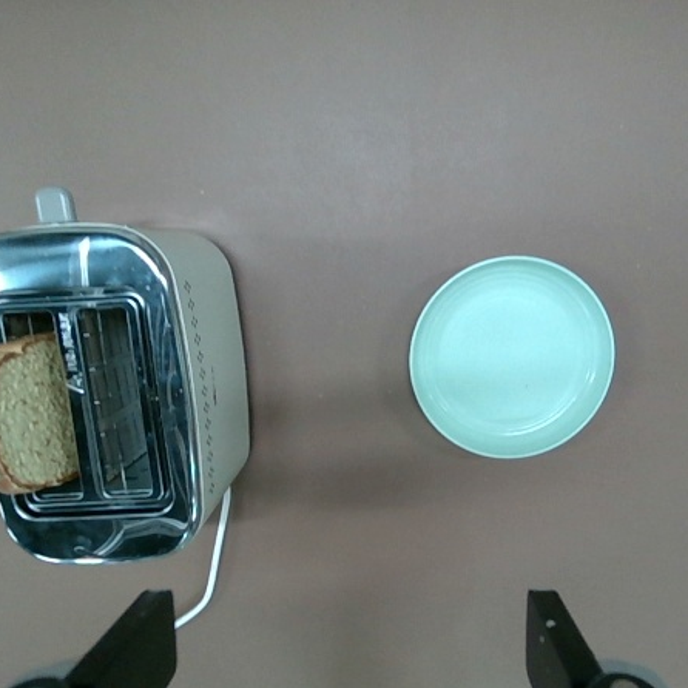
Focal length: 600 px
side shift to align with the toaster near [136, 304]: left by 6.5 inches
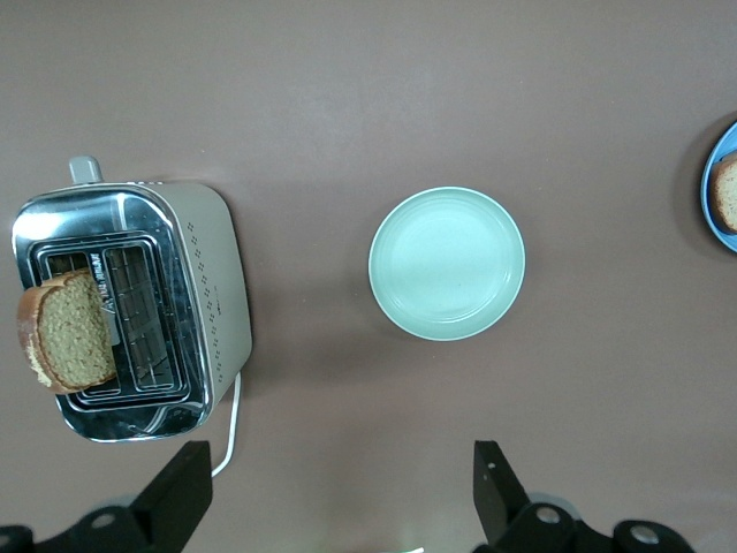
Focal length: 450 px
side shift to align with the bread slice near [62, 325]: left by 10.3 inches
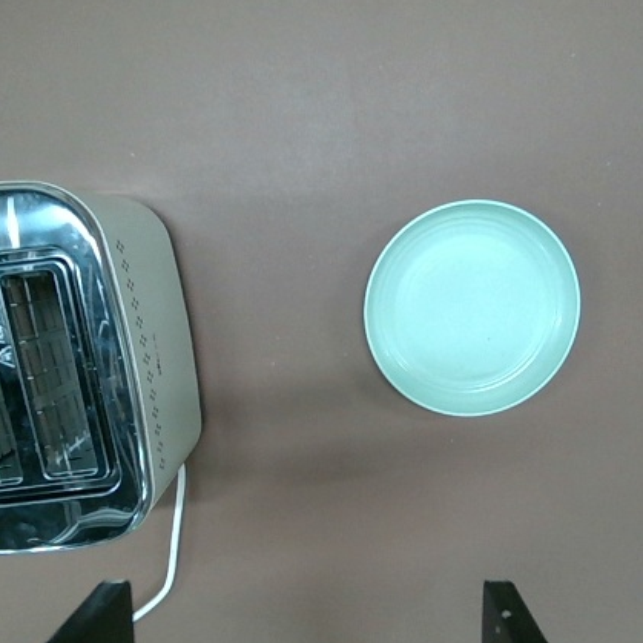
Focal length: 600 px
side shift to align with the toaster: left by 7.8 inches
